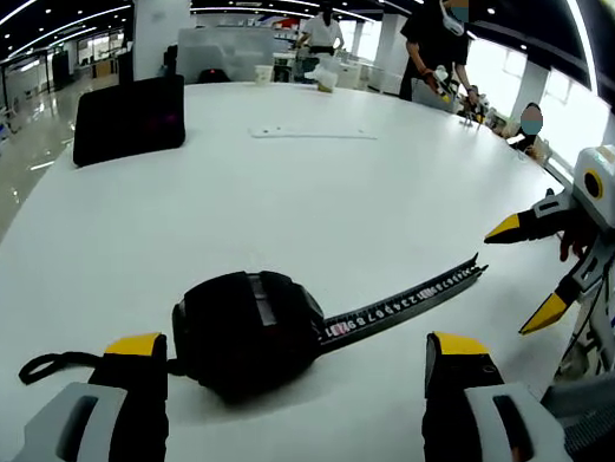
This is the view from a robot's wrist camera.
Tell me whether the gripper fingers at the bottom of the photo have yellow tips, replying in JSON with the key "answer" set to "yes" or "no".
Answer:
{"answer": "yes"}
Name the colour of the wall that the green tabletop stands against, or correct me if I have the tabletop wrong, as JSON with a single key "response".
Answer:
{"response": "The tabletop is white, not green."}
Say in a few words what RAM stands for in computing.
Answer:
Random access memory
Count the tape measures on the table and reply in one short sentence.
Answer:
There is one tape measure on the table.
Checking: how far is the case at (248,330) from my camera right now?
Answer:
Estimated at 104 mm.
